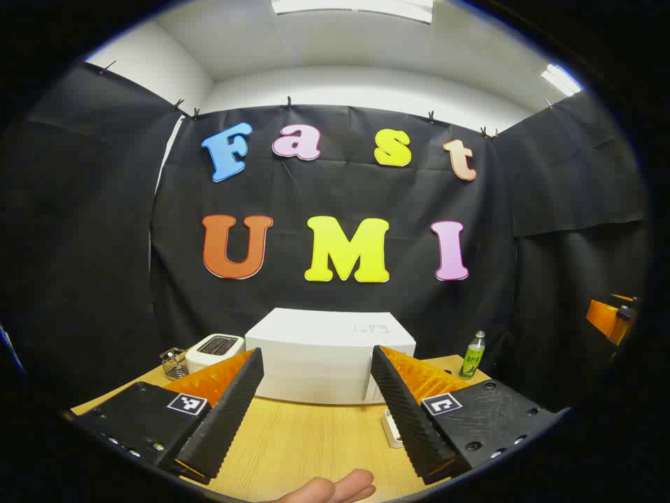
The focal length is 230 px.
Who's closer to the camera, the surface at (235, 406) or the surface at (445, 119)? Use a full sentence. Of the surface at (235, 406) and the surface at (445, 119), the lower depth value goes to the surface at (235, 406).
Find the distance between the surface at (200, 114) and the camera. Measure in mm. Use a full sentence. The surface at (200, 114) sits 841 mm from the camera.
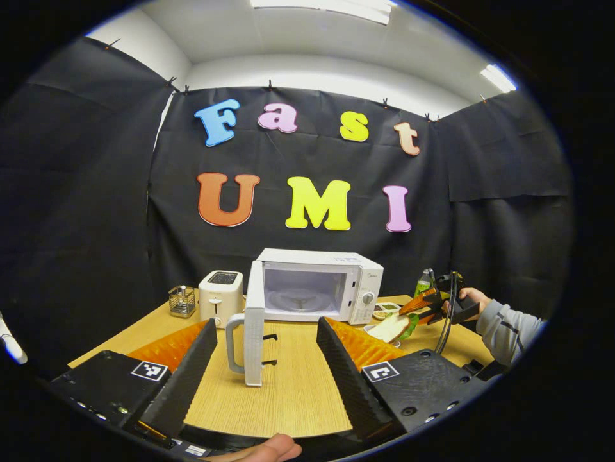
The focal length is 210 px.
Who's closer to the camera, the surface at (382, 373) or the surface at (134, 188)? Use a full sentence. Of the surface at (382, 373) and the surface at (134, 188), the lower depth value goes to the surface at (382, 373).
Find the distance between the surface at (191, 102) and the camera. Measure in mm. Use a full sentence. The surface at (191, 102) sits 831 mm from the camera.
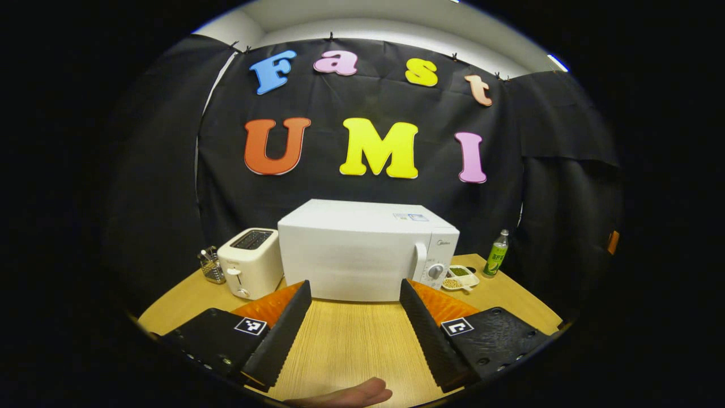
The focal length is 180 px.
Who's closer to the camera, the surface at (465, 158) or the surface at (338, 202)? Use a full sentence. Of the surface at (465, 158) and the surface at (338, 202), the lower depth value goes to the surface at (338, 202).
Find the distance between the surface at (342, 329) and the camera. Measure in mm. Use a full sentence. The surface at (342, 329) sits 298 mm from the camera.
